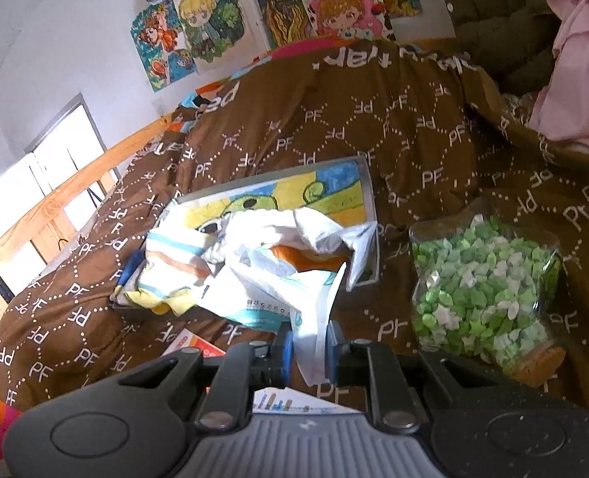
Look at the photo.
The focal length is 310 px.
quick check: the spot at pixel <366, 57> or the spot at pixel <83, 86> closer to cam?

The spot at pixel <366, 57>

So how far away from us is the spot at pixel <443, 379> in this picture? A rough figure will do.

Around 6 cm

Does the spot at pixel <456, 140> or the spot at pixel <520, 329> sit farther from the camera?

The spot at pixel <456, 140>

Estimate how far from the lens the spot at pixel <513, 319> is. A rough figure will do.

Around 17 cm

how far away is the spot at pixel <449, 250> from the camera in this shot
A rough figure will do.

Around 24 cm

